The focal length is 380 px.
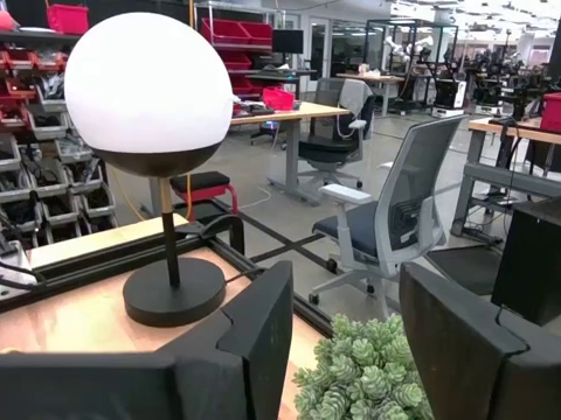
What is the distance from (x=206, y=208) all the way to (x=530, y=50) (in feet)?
14.961

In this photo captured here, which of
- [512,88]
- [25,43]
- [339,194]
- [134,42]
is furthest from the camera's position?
[512,88]

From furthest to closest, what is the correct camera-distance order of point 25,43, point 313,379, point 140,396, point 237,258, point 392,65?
point 392,65 → point 25,43 → point 237,258 → point 313,379 → point 140,396

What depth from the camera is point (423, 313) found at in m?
0.085

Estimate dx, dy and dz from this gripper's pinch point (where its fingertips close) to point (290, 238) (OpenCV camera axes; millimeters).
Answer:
(54, 172, 2406)

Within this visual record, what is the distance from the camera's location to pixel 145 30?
425 mm

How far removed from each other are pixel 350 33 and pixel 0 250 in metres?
5.588

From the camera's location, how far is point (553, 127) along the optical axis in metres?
1.966

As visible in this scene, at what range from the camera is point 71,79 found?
0.431 m

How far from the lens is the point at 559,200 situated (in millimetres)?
1779

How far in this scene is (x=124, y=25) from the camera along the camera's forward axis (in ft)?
1.391

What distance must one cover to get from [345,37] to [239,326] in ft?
19.432

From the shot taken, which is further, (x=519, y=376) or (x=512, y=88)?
(x=512, y=88)

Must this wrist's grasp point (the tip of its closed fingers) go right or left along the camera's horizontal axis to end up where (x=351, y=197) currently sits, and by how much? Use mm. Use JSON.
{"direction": "right", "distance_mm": 275}

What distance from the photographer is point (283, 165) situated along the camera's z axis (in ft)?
13.073

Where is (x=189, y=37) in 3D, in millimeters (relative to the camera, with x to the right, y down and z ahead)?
(-105, -202, 448)

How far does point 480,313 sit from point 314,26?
5.974 m

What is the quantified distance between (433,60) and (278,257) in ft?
13.972

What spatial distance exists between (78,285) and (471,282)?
6.554 feet

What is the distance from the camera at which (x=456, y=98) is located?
4977mm

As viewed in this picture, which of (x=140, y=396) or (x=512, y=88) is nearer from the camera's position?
(x=140, y=396)

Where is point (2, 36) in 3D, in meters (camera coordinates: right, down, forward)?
(-1.184, -0.744, 1.692)

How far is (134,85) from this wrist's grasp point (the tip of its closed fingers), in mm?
387

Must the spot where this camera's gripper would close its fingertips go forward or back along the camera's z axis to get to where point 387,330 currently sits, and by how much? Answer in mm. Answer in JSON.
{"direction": "forward", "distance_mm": 226}

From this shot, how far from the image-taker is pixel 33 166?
192.5 centimetres

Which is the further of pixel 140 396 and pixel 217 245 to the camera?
pixel 217 245

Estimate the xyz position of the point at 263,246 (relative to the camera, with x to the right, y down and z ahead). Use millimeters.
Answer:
(-101, 235, 2416)
